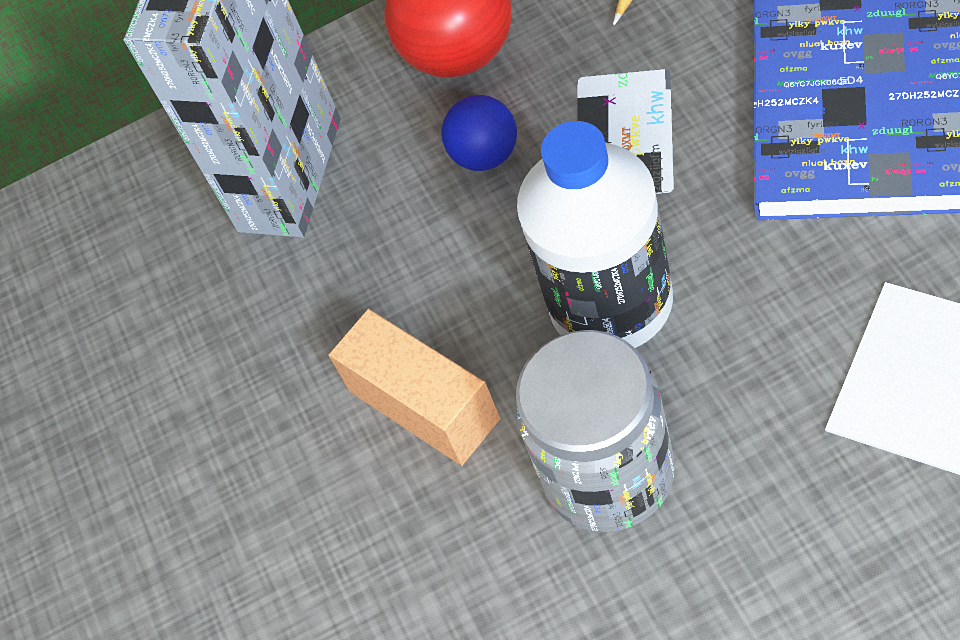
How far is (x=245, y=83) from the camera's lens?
2.699 ft

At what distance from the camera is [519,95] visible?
93.9 centimetres

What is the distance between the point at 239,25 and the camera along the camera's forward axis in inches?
31.87

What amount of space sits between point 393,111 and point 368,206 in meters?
0.068

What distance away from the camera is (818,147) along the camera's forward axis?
859 millimetres

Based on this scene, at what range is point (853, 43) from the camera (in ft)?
2.916

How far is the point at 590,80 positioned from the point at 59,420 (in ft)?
1.181

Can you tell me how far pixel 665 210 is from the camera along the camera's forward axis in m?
0.880

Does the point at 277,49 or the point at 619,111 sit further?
the point at 619,111

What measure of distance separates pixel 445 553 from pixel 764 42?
341mm

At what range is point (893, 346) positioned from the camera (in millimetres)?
809

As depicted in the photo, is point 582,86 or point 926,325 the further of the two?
point 582,86

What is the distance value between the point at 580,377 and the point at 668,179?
199mm

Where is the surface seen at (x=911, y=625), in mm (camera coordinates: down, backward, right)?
(142, -740, 200)

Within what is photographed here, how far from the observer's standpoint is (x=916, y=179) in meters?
0.837

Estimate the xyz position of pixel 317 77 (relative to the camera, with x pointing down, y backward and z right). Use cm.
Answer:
(-13.9, -91.5, -9.3)

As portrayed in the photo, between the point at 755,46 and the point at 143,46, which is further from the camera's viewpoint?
the point at 755,46
